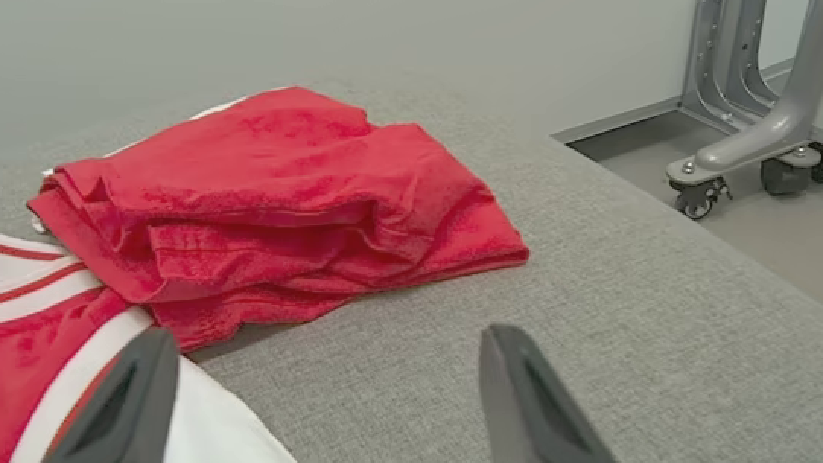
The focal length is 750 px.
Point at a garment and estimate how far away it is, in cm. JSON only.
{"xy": [282, 210], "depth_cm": 25.6}
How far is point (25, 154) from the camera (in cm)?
43.6
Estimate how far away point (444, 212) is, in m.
0.28
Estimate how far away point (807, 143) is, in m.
0.88
